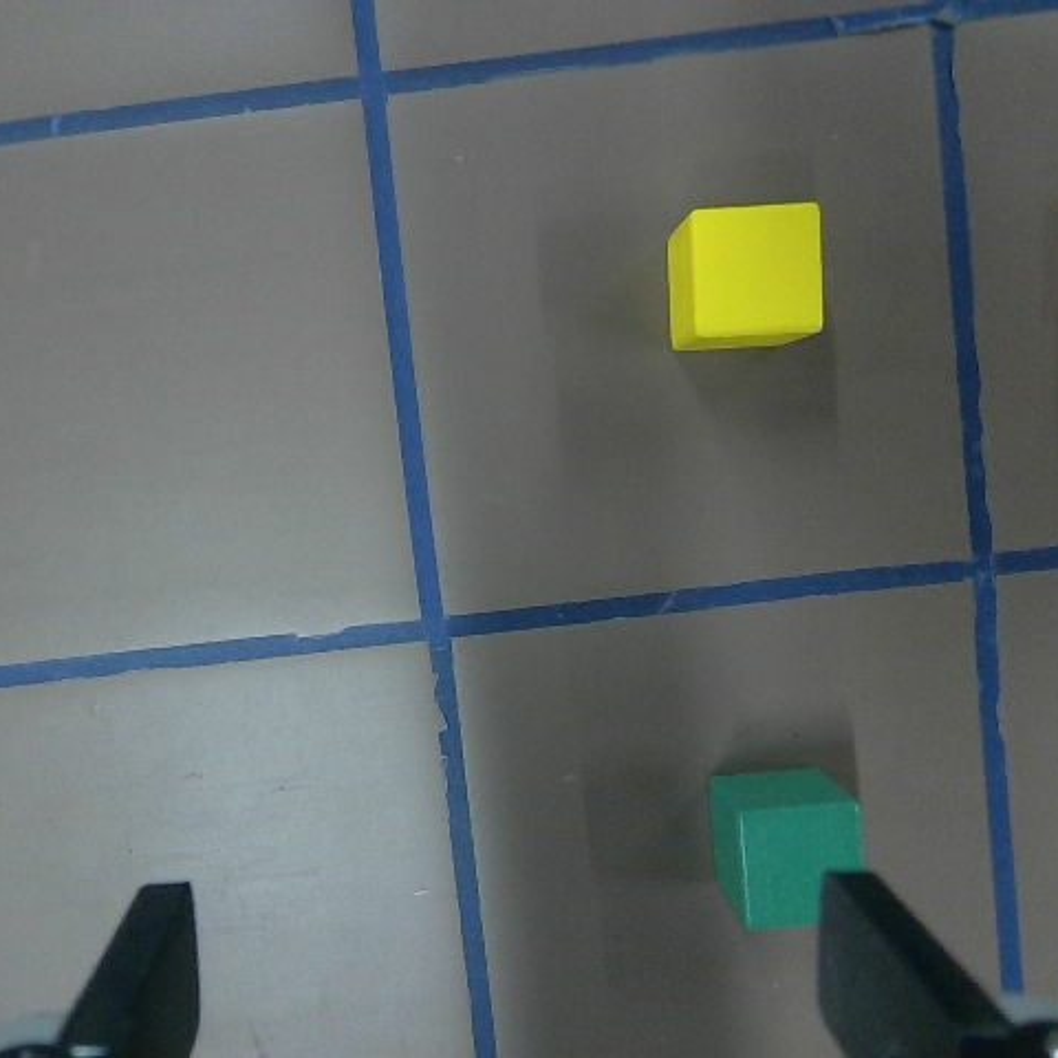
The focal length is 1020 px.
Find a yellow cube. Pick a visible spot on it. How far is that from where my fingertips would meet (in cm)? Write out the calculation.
Where the fingertips would meet: at (499, 899), depth ≈ 16.0 cm
Yellow cube: at (746, 263), depth ≈ 39.3 cm
Forward = object depth - fingertip depth = 39.3 - 16.0 = 23.3 cm
Right of the fingertips ≈ 11.3 cm
Down from the fingertips ≈ -16.1 cm
Total distance = sqrt(forward^2 + right^2 + down^2) = sqrt(23.3^2 + 11.3^2 + (-16.1)^2) = 30.5 cm
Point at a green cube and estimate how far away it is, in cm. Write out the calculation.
Position in the image: (783, 825)
Opposite edges: (782, 773), (795, 924)
Size in the image = sqrt((795 - 782)^2 + (924 - 773)^2) = 152 px
True size ≈ 6.2 cm
Distance from the camera = focal length * true size / size in the image = 1020 * 6.2 / 152 = 41.6 cm
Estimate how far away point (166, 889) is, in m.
0.143
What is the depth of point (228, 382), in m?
0.452
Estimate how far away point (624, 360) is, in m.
0.446
